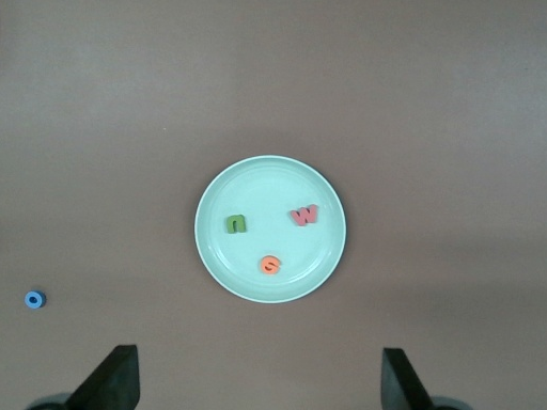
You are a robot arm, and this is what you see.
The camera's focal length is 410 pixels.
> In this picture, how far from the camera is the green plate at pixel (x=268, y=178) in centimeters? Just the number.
55.0
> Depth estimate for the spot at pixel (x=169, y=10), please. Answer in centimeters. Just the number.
53.4
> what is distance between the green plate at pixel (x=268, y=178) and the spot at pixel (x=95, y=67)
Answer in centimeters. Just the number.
27.0
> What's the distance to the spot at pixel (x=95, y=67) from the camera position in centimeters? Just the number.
55.1
